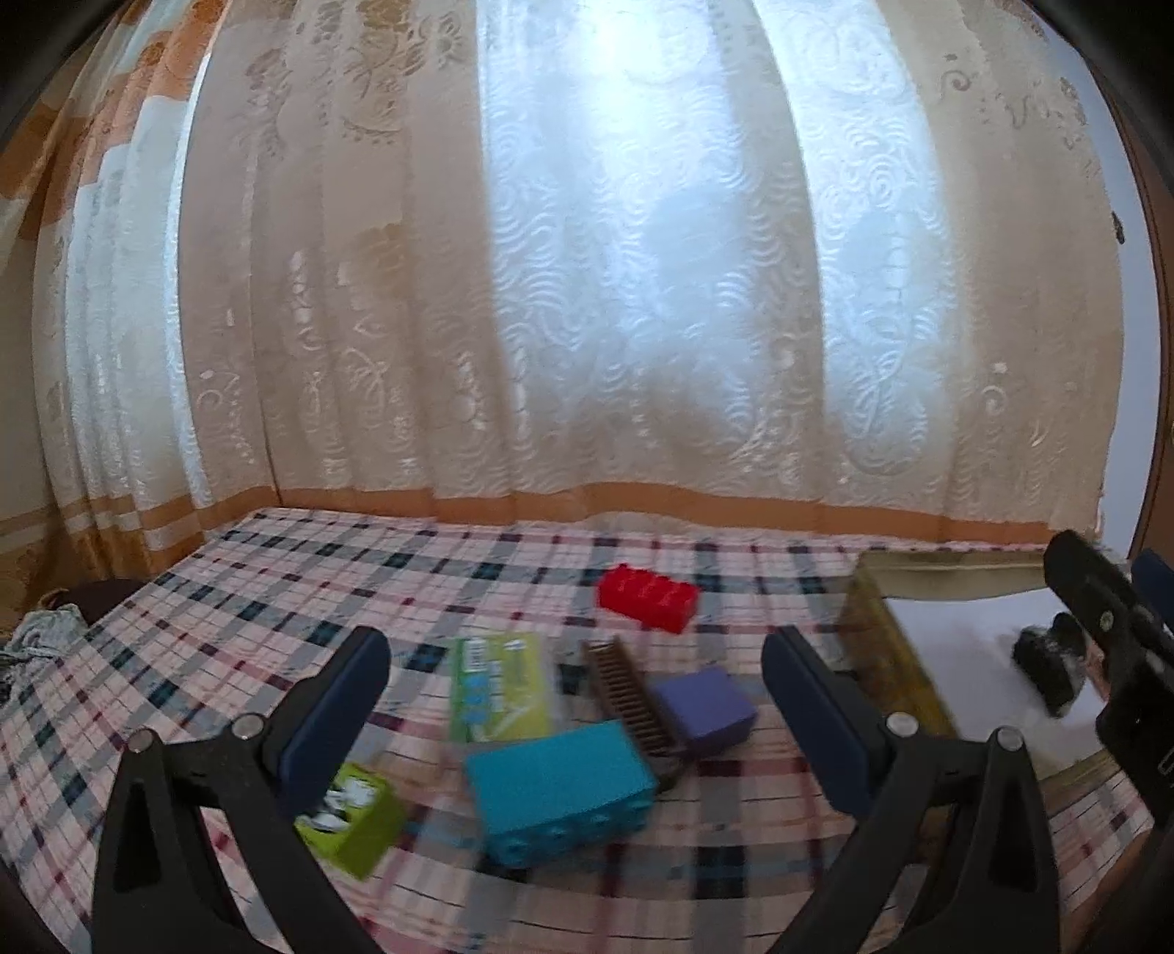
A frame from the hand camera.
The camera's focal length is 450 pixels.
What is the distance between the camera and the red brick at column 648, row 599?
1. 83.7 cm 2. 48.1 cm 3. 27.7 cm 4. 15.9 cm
3
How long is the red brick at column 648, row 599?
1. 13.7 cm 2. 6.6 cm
2
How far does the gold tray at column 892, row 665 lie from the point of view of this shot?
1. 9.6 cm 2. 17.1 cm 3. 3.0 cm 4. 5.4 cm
2
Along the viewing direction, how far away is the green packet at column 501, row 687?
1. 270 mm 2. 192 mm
2
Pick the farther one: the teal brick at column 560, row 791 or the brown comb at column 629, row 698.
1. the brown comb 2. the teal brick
1
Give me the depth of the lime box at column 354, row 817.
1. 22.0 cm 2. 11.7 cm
2
